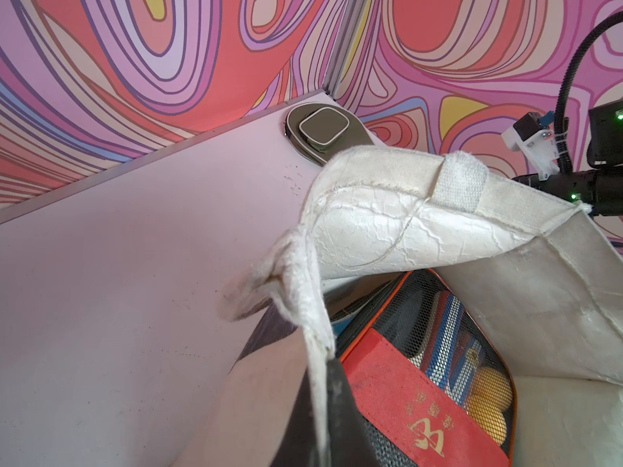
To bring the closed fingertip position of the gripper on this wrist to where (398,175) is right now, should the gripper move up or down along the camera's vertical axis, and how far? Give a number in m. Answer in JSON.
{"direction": "up", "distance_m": 0.080}

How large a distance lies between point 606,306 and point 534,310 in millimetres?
49

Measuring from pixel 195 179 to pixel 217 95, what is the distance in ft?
0.566

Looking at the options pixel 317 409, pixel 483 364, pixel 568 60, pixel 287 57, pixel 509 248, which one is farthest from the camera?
pixel 287 57

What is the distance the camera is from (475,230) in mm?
168

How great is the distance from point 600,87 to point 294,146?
0.556 m

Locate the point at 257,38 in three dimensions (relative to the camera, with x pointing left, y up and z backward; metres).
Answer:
(0.101, 0.350, -0.499)

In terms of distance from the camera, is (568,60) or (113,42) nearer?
(113,42)

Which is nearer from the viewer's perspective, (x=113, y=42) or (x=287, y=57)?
(x=113, y=42)

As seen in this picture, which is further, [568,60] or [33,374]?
[568,60]

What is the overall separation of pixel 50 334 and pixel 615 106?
0.664 meters

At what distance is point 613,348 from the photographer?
19.4cm

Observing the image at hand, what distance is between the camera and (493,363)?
272 mm

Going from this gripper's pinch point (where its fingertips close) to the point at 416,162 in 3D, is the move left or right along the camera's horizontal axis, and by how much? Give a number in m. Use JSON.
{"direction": "right", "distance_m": 0.057}

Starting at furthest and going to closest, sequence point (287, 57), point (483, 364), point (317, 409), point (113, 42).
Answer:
point (287, 57), point (113, 42), point (483, 364), point (317, 409)

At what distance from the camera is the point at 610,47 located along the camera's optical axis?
398 millimetres

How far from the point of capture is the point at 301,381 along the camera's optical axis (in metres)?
0.081

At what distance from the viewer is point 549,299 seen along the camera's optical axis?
8.31 inches

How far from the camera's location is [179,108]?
47.0cm

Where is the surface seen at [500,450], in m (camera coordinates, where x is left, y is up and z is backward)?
(-0.168, -0.181, -0.227)

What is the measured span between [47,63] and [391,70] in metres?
0.649

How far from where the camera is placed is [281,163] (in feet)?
1.762

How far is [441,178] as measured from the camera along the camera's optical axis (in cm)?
15.0

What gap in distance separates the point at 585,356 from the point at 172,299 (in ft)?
1.437

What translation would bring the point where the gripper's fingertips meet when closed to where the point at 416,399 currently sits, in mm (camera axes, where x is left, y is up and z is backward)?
(-81, -75, -111)

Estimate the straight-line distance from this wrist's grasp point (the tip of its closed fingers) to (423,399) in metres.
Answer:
0.163

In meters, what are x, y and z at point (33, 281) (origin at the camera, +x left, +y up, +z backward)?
(0.329, -0.053, -0.323)
